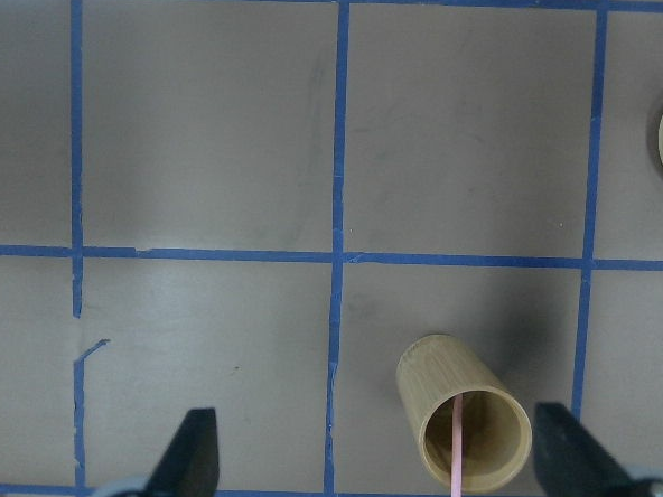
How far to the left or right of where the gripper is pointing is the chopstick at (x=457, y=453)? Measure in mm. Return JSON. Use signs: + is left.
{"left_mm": -82}
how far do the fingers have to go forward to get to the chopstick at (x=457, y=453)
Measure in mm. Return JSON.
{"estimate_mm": 223}
